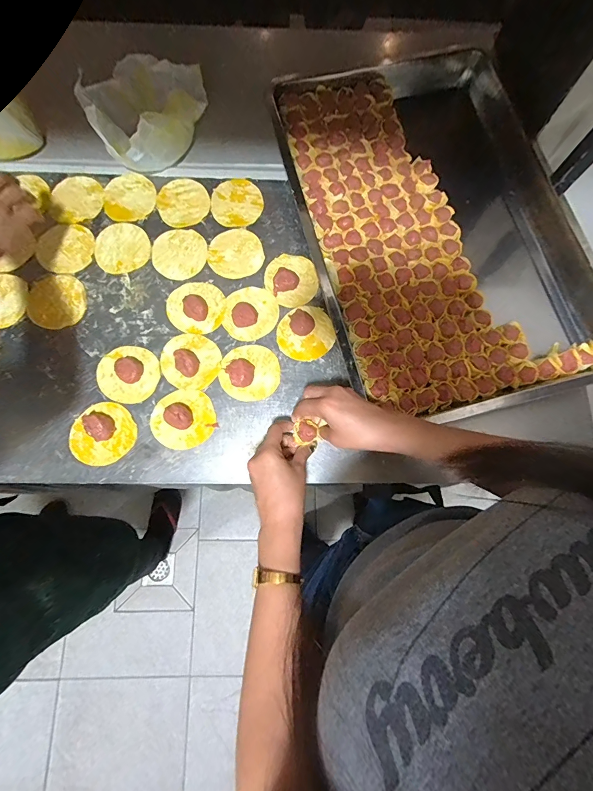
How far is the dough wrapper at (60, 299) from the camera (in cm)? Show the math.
Edges: (26, 302), (87, 302)
Physical span ≈ 8.8 cm
Span in pixels = 87 - 26 = 61 px
Focal length ≈ 370 px
Depth = focal length * physical span / span in pixels = 370 * 8.8 / 61 = 53.4 cm
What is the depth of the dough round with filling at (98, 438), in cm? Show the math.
Edges: (69, 434), (138, 434)
Physical span ≈ 9.1 cm
Span in pixels = 138 - 69 = 69 px
Depth = focal length * physical span / span in pixels = 370 * 9.1 / 69 = 48.8 cm
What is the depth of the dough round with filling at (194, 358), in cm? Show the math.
Edges: (159, 360), (222, 360)
Physical span ≈ 8.7 cm
Span in pixels = 222 - 159 = 63 px
Depth = focal length * physical span / span in pixels = 370 * 8.7 / 63 = 51.1 cm
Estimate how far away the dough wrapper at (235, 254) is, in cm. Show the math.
Edges: (207, 255), (264, 255)
Physical span ≈ 8.9 cm
Span in pixels = 264 - 207 = 57 px
Depth = focal length * physical span / span in pixels = 370 * 8.9 / 57 = 57.8 cm
